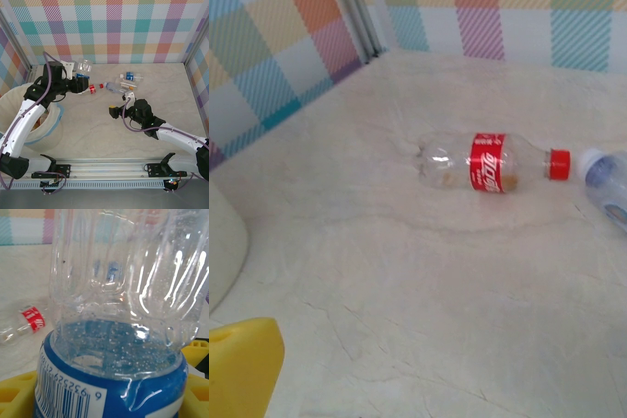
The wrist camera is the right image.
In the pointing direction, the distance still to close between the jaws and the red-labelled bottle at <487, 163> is 26.2 centimeters.
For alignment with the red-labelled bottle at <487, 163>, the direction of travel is right.
